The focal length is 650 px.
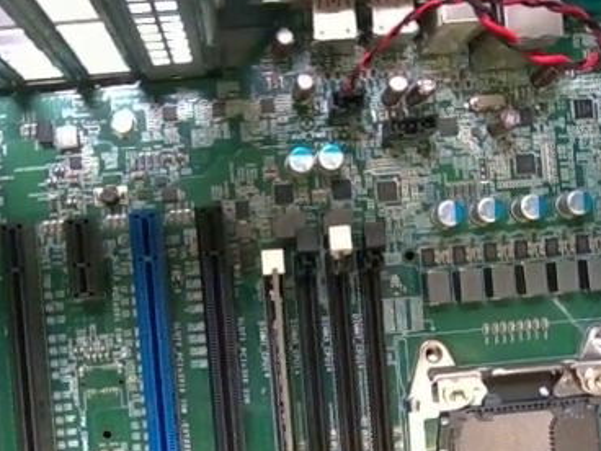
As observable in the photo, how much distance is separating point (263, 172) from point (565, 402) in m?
0.123

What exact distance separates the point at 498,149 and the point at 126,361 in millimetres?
140

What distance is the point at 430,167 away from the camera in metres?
0.215

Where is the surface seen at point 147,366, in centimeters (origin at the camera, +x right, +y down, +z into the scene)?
(-4.7, 4.4, 19.3)

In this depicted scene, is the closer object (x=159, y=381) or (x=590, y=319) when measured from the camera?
(x=159, y=381)

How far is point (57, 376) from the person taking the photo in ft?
0.655

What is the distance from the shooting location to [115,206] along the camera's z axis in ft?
0.675

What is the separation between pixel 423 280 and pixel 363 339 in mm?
27

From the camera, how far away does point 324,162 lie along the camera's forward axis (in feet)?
0.668

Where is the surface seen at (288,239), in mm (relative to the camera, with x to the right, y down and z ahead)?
(-4, 5, 207)

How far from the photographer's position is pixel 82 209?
0.205 m

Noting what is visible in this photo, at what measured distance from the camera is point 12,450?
0.195m

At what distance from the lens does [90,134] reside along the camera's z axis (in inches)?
8.15

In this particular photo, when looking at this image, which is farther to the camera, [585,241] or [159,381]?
[585,241]

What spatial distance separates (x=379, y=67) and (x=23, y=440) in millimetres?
163

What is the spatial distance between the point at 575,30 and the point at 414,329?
0.112 meters

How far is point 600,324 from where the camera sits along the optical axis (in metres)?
0.215

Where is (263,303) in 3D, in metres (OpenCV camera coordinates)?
(-0.012, 0.025, 0.206)

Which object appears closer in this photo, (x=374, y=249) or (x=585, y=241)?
(x=374, y=249)

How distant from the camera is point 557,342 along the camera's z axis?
213 millimetres

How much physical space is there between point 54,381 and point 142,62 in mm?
104
